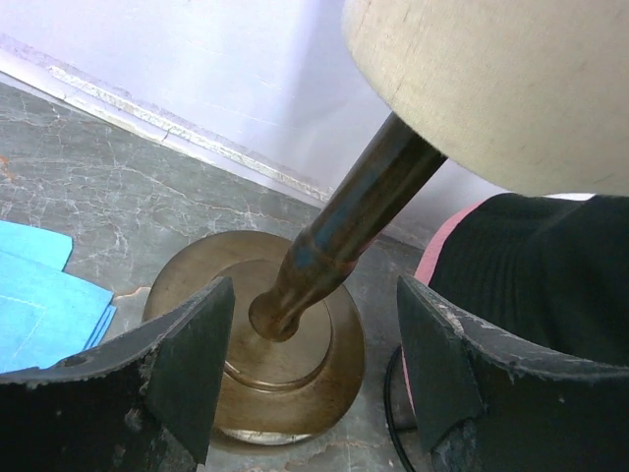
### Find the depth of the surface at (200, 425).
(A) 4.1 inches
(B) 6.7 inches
A

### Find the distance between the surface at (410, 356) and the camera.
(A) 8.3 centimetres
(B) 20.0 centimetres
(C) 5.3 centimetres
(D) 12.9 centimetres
D

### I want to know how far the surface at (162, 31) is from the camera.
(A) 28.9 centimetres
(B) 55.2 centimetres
A

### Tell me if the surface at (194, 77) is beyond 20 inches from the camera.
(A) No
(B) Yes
A

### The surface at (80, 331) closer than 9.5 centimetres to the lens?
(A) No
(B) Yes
A

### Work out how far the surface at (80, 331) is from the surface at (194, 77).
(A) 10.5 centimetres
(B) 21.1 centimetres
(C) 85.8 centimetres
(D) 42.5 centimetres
B

